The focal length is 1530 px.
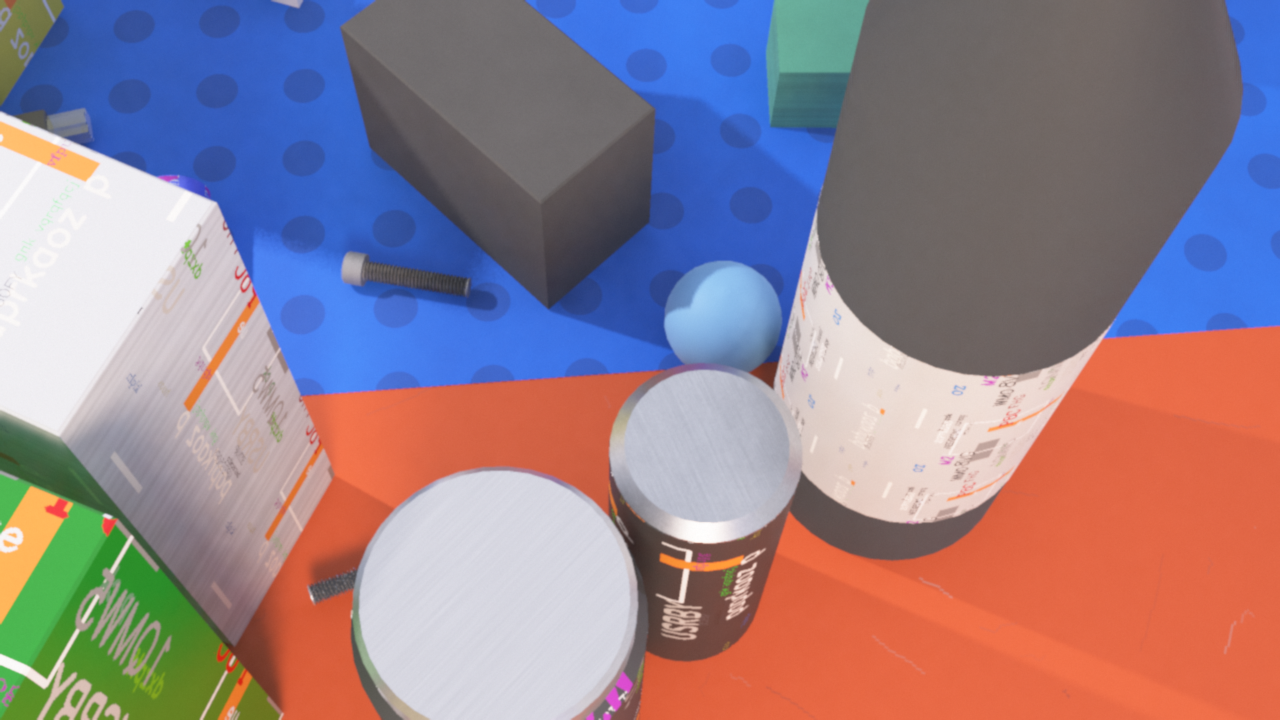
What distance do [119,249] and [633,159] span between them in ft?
0.708

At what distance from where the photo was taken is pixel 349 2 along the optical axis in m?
0.642

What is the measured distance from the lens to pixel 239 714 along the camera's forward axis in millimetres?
468

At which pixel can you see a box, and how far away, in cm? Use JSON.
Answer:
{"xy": [506, 132], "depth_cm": 52.2}

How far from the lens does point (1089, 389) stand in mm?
572

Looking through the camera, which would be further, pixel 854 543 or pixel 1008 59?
pixel 854 543

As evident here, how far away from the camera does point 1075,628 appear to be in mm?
532

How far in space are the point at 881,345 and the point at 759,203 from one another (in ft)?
0.675

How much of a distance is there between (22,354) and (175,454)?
0.212 ft

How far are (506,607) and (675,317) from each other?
18.8 cm

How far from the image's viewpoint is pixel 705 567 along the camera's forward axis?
426mm

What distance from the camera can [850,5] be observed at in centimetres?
60.0

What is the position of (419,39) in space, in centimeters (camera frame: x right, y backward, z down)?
(-7.8, -53.8, -11.3)

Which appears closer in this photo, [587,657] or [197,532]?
[587,657]

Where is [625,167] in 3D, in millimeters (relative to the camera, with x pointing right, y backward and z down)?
(-5, -544, -69)

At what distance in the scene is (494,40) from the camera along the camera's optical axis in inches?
21.20

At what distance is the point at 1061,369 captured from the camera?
409 millimetres
